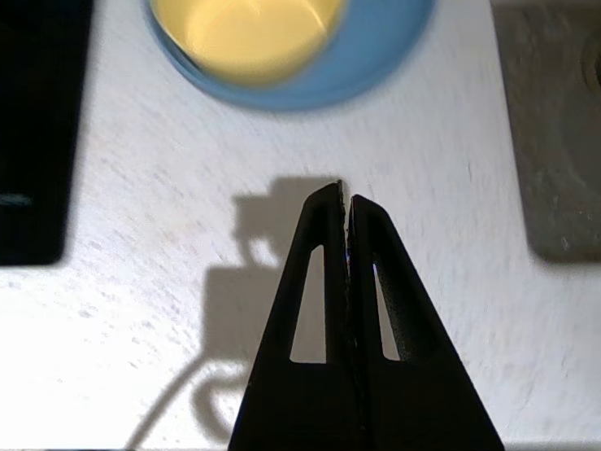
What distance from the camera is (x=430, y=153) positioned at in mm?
337

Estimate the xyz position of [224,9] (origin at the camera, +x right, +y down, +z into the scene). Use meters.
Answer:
(-0.053, -0.149, 0.363)

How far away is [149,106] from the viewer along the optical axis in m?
0.35

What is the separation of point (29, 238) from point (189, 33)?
167 mm

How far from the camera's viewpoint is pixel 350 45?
356mm

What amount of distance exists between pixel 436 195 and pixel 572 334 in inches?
4.37

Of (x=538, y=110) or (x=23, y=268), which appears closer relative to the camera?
(x=23, y=268)

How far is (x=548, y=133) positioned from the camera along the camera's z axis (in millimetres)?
578

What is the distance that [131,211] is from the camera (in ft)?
1.07

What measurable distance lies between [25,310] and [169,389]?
99 mm

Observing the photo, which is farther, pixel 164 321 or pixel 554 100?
pixel 554 100

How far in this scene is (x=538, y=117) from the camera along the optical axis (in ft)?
1.91

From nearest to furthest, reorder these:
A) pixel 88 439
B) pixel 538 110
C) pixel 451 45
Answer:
pixel 88 439
pixel 451 45
pixel 538 110

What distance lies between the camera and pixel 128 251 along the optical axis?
1.045ft

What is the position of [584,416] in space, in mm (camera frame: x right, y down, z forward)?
(156, 105, 292)

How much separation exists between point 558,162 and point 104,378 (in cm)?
49.7

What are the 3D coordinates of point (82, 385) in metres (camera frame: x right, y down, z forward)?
(-0.124, 0.091, 0.296)

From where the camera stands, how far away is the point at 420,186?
331mm

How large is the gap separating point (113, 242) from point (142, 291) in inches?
1.44

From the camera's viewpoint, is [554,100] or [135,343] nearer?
[135,343]

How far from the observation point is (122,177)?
33.2cm

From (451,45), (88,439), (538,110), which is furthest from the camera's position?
(538,110)
